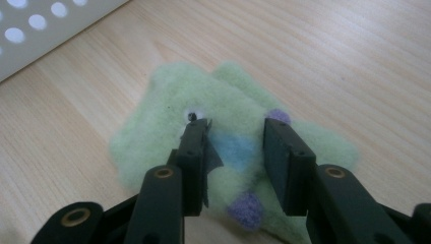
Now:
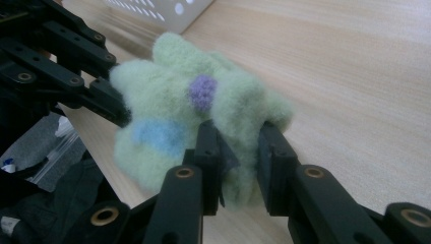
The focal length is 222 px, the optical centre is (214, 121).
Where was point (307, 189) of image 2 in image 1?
on the gripper
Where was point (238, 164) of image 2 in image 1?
moved
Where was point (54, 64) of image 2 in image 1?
moved
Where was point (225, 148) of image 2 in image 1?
moved
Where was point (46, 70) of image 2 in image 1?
moved
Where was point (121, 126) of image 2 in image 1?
moved
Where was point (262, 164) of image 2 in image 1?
on the gripper
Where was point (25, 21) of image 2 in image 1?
out of view
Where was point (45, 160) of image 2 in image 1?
out of view
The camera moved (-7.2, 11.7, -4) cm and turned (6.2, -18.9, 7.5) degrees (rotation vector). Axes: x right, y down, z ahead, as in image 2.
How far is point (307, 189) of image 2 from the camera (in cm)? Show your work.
Same point in image 1: it moves with the camera, so can't triangulate
Depth ≈ 6.0 cm
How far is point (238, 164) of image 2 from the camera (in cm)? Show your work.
Same point in image 1: it moved, so can't triangulate
Depth ≈ 8.8 cm
